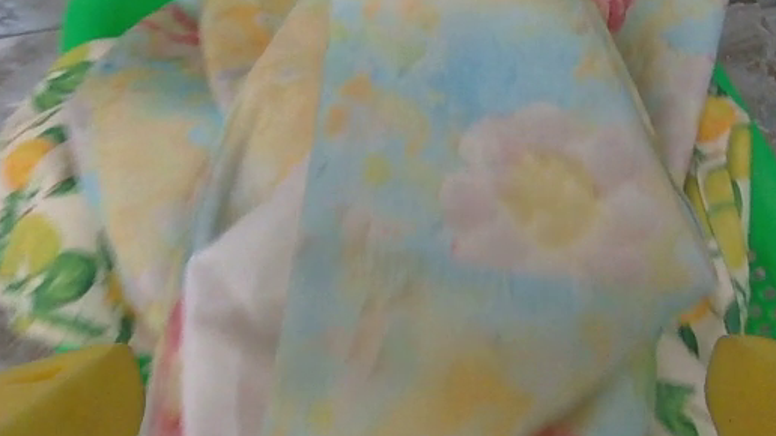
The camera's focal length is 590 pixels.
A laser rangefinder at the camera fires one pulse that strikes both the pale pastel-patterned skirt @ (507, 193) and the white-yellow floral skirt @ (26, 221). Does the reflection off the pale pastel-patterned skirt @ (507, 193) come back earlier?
Yes.
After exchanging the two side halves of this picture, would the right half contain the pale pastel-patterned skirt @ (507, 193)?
No.
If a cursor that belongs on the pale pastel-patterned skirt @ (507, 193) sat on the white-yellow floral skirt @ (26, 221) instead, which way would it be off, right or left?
Left.
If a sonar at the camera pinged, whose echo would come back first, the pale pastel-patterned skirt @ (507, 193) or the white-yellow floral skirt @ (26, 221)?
The pale pastel-patterned skirt.
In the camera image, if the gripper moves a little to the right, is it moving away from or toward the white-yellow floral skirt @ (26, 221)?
Away from.
